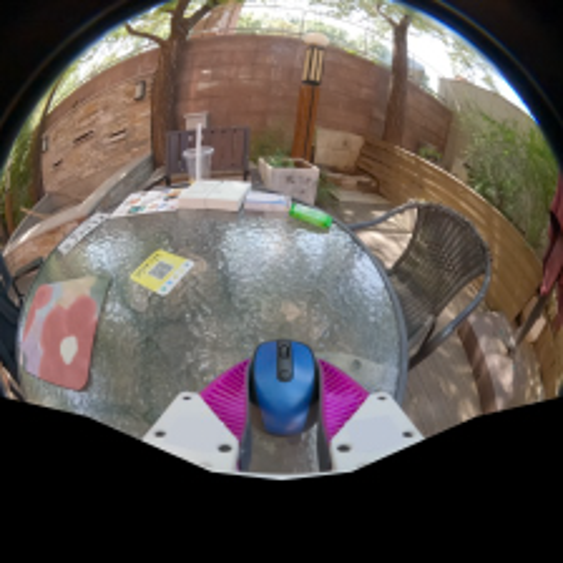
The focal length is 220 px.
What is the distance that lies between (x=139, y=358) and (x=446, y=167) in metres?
5.088

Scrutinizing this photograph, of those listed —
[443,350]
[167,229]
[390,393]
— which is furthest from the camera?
[443,350]

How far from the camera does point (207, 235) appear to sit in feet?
1.269

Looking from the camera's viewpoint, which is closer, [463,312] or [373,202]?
[463,312]

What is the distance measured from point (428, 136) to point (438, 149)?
1.567 feet

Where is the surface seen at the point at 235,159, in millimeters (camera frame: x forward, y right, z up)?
(1058, -257, 665)

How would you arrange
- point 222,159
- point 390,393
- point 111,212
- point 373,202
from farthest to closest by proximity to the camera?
point 373,202 > point 222,159 > point 111,212 > point 390,393

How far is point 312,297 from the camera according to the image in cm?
30.6

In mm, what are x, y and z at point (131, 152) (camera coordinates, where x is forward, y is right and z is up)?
(2117, -2117, 1819)

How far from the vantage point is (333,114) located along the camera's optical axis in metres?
2.678

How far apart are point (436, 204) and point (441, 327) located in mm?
986

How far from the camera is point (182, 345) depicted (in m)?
0.228

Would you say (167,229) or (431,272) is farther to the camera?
(431,272)

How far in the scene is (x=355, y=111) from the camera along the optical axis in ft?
8.786

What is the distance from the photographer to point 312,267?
353 millimetres

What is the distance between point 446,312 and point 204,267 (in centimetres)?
178.8

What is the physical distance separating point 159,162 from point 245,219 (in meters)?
2.923

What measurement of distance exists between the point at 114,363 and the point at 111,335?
43 millimetres

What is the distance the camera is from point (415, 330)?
2.342 feet

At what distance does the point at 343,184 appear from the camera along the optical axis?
9.202 feet

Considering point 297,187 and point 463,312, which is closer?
point 463,312

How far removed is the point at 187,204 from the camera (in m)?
0.453

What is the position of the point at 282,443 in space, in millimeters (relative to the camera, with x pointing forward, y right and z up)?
(164, 1, -153)
